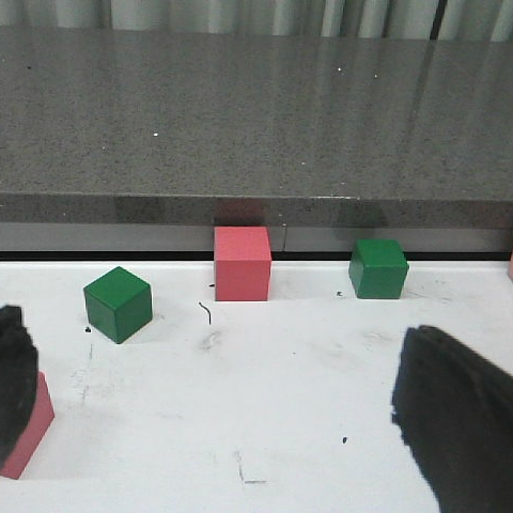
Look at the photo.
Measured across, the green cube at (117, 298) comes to 7.2 cm.
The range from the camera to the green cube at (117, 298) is 50.9 cm.
